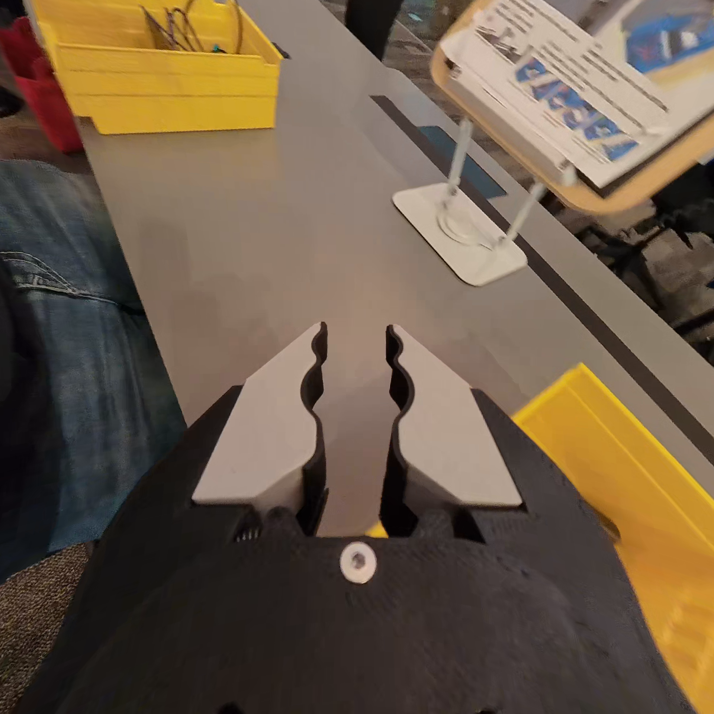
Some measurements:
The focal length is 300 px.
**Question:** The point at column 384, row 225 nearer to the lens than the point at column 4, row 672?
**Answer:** yes

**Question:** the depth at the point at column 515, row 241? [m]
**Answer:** 0.554

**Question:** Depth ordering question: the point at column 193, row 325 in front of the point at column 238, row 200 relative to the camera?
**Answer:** yes

